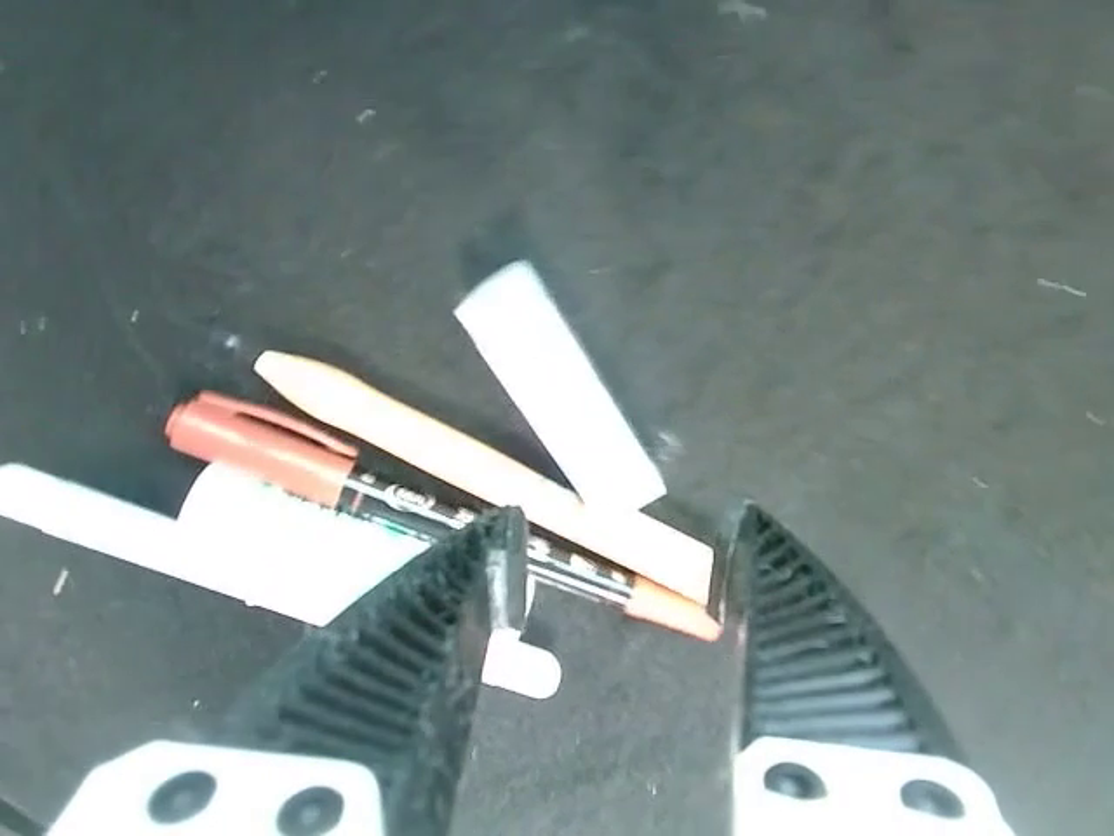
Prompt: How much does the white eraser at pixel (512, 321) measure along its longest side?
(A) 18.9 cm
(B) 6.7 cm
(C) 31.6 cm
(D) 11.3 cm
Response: B

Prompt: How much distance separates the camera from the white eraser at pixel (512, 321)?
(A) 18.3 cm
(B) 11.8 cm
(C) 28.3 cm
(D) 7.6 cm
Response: A

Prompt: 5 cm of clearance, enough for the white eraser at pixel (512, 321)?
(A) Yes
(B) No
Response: A

